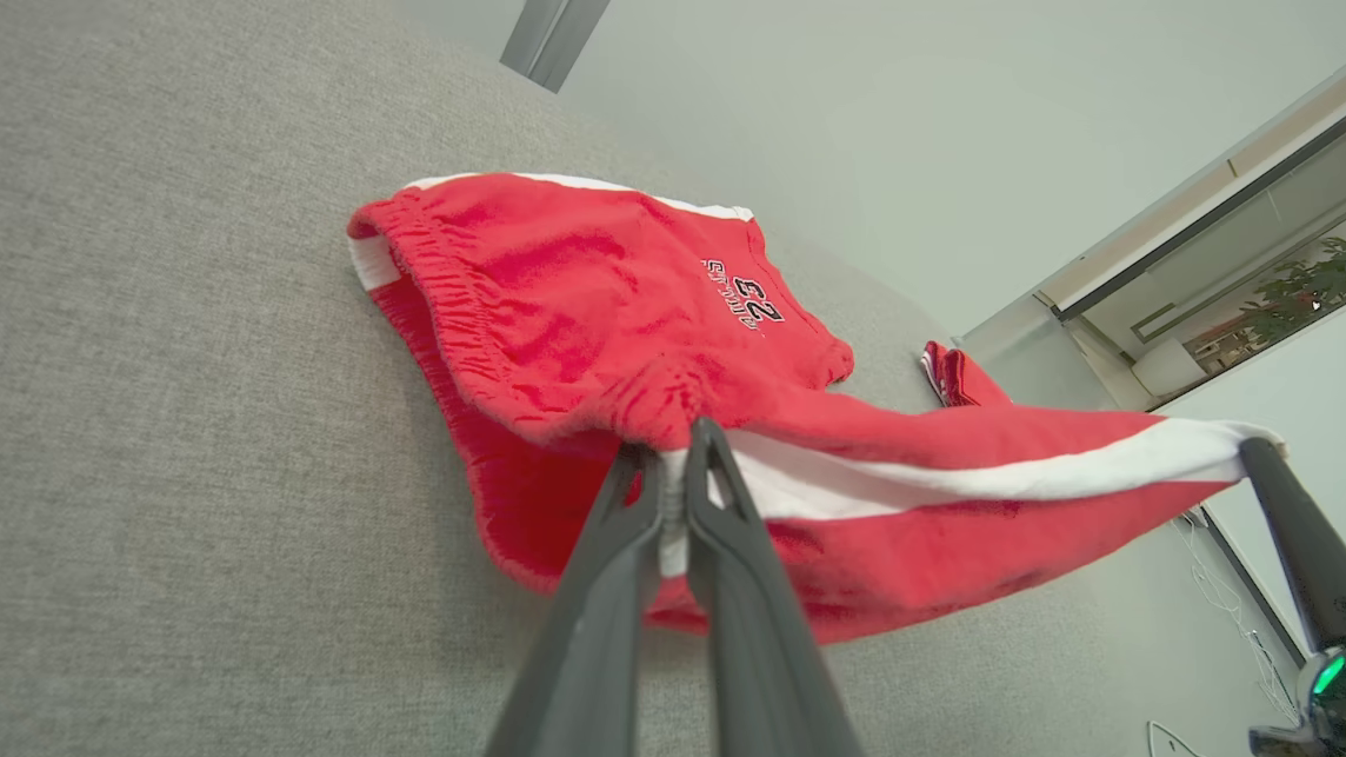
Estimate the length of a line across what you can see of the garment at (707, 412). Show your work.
Real size ≈ 30.1 cm
Endpoints: (416, 357), (1194, 504)
Size in pixels = √((1194 - 416)² + (504 - 357)²) = 792 px
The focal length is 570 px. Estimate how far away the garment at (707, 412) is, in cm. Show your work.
Distance = focal length · real size / size in pixels = 570 · 30.1 / 792 = 21.7 cm
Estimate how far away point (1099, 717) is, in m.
0.394
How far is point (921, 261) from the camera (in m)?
1.021
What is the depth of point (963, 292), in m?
1.099
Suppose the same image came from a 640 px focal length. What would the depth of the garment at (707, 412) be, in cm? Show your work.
Distance = focal length · real size / size in pixels = 640 · 30.1 / 792 = 24.3 cm
